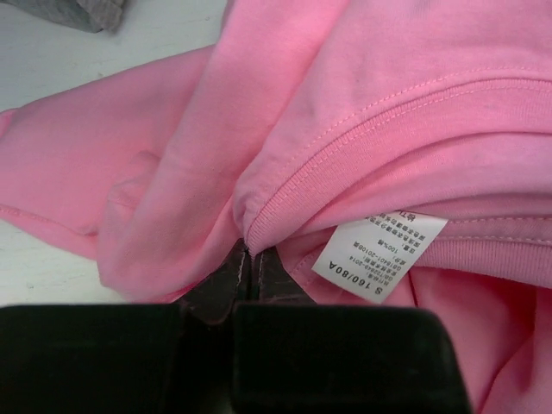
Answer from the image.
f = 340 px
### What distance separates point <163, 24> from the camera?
185 mm.

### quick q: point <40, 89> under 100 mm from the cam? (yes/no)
No.

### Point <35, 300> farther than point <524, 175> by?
89 mm.

